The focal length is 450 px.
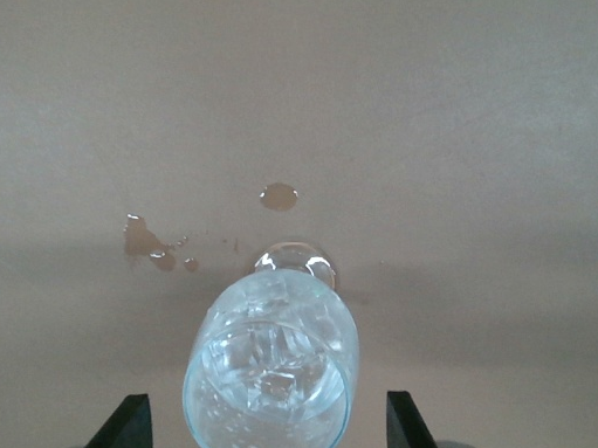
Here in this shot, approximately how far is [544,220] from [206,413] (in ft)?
0.966

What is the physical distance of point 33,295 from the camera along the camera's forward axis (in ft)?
1.236

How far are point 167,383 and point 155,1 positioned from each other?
30.5 centimetres

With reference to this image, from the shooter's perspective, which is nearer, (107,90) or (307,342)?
(307,342)

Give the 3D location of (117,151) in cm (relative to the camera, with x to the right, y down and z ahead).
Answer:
(-14.4, -5.8, 36.1)

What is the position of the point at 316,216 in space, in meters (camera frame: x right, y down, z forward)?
(0.014, -0.005, 0.357)

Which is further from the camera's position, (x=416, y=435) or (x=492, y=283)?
(x=492, y=283)

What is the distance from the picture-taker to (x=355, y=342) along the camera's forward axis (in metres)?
0.221

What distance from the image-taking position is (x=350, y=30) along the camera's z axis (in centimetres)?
34.3

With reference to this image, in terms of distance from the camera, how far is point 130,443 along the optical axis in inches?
5.12

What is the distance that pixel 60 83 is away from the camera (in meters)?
0.359

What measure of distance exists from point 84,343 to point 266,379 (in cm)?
25.7

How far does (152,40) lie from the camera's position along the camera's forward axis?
352 millimetres

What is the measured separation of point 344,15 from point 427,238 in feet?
0.589

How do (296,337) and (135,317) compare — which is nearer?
(296,337)

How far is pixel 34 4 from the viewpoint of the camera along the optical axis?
13.97 inches

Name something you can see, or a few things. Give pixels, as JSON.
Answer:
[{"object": "glass", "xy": [215, 426]}]

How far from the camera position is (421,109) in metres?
0.345
